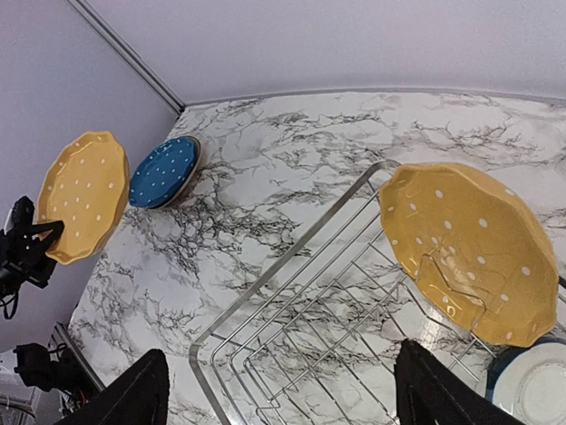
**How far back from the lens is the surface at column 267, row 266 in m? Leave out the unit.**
0.454

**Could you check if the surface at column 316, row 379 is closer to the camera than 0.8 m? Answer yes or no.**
Yes.

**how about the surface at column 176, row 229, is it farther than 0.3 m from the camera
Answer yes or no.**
Yes.

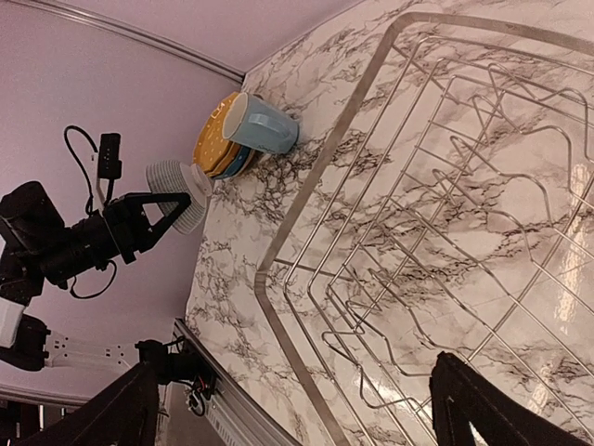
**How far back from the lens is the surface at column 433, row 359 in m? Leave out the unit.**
0.257

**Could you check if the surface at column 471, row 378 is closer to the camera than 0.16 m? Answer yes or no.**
Yes.

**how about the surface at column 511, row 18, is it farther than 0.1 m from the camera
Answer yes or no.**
Yes.

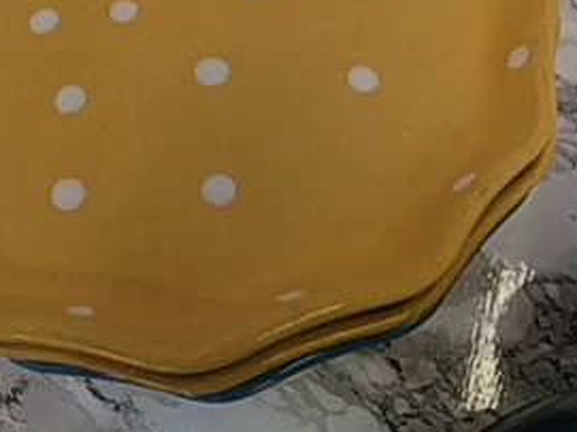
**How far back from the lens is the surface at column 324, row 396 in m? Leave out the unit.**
0.218

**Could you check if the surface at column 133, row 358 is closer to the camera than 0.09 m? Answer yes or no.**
No.

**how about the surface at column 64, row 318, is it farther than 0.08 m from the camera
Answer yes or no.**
Yes.

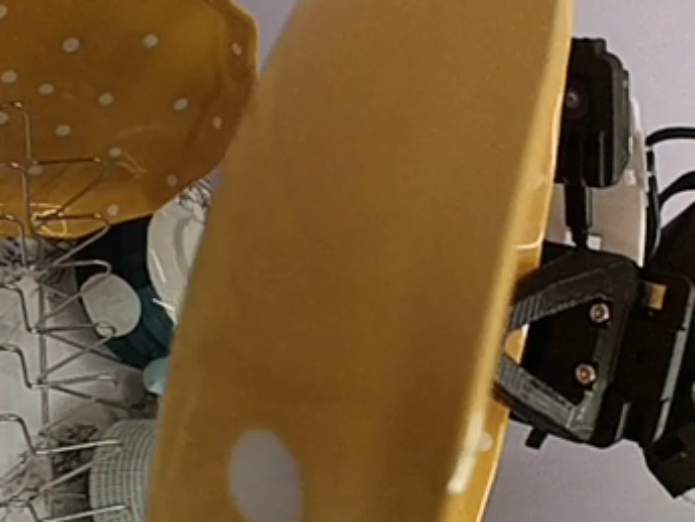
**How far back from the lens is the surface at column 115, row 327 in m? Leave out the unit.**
0.393

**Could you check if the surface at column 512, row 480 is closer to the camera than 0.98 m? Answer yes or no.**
Yes.

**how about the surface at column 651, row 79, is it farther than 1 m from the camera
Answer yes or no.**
No.

